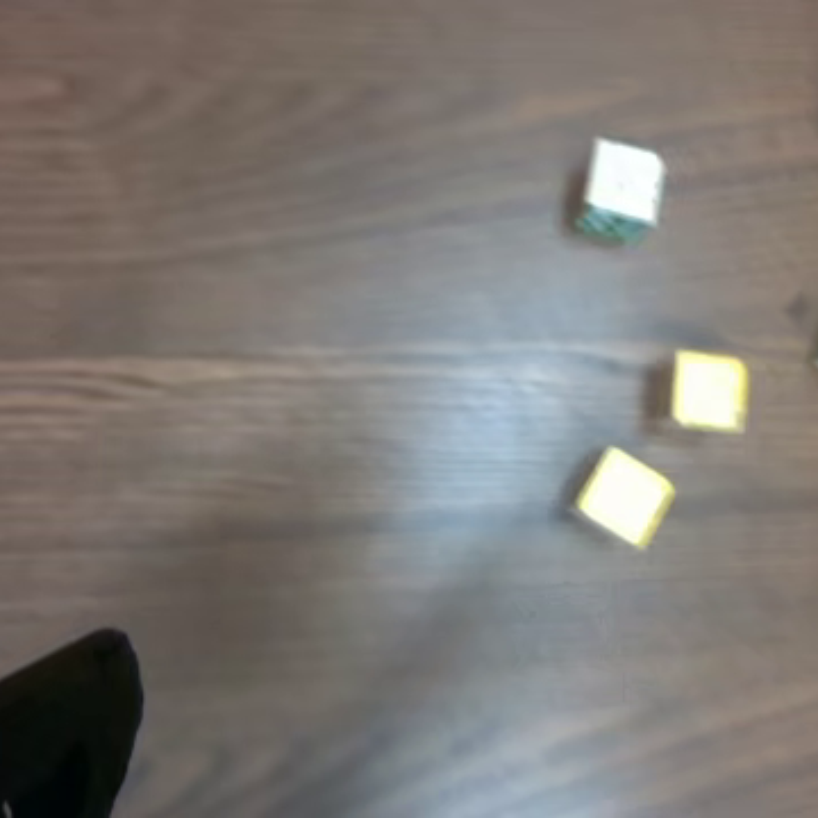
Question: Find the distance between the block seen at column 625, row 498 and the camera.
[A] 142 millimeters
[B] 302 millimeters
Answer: B

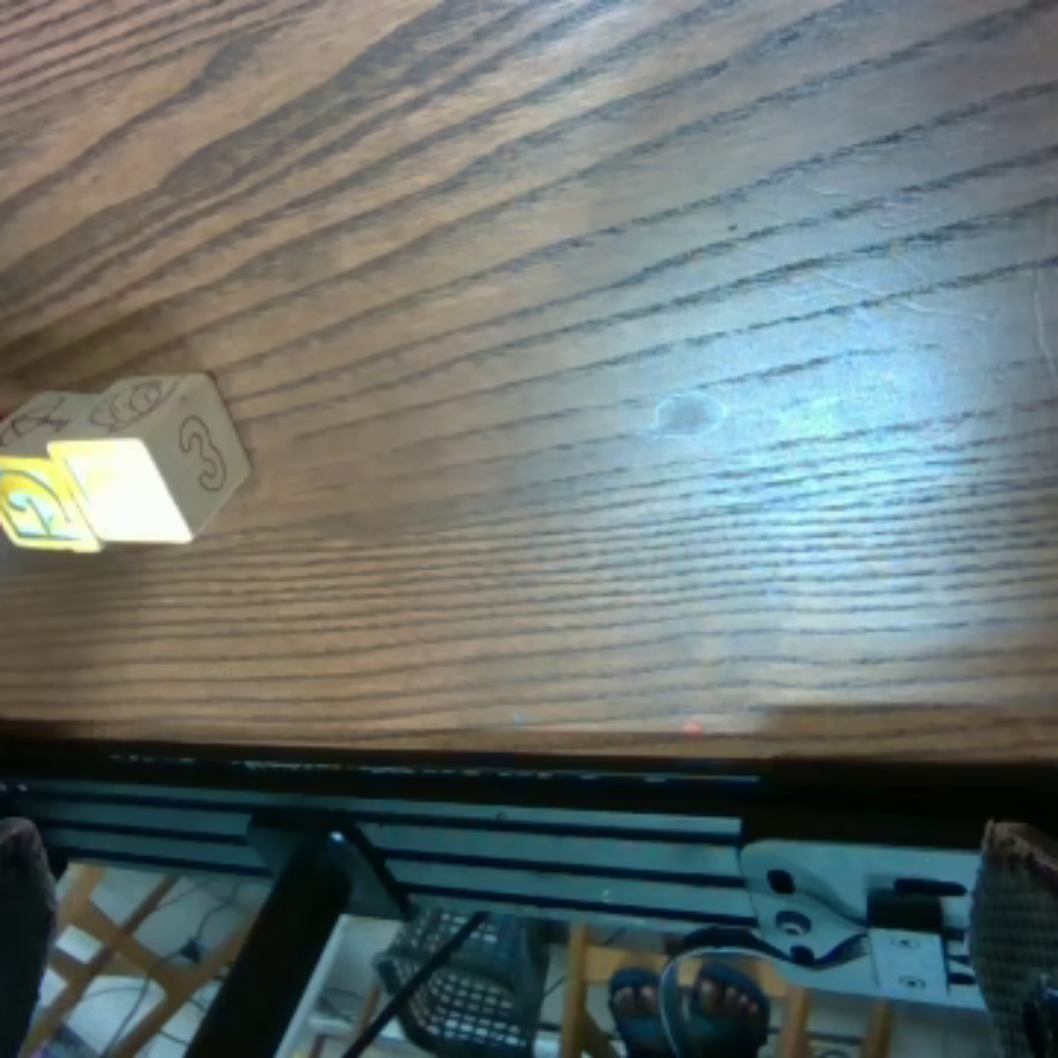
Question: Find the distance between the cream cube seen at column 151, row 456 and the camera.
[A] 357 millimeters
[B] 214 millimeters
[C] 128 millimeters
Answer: B

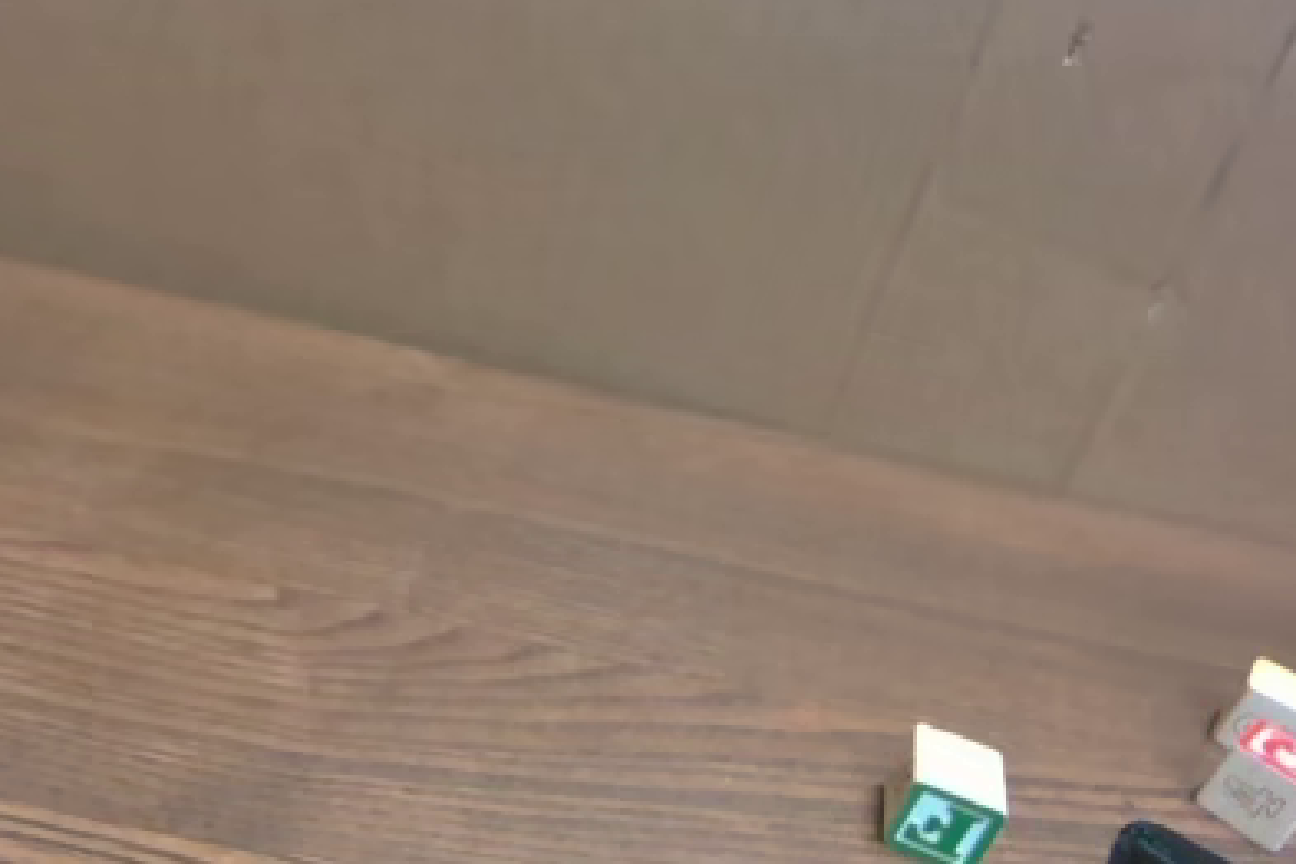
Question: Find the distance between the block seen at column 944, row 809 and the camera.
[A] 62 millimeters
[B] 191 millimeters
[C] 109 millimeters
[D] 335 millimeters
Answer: D

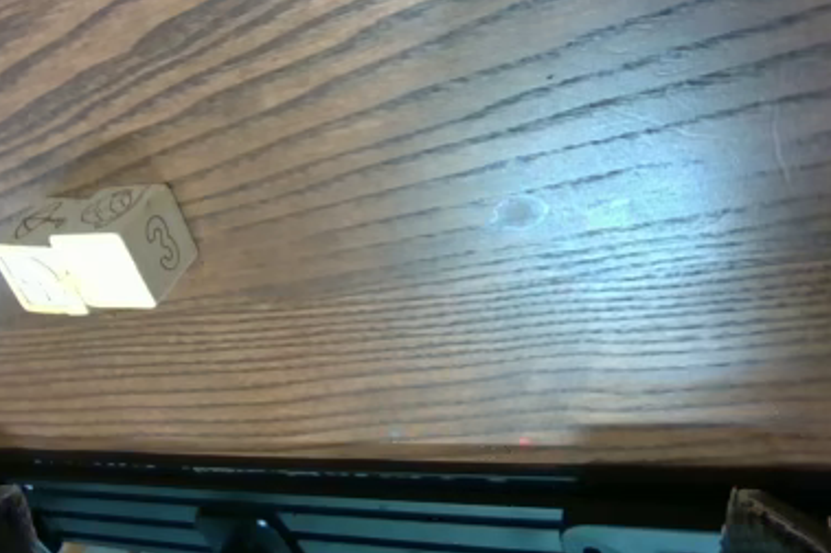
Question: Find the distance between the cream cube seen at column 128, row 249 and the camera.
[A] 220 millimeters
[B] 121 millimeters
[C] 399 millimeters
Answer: A

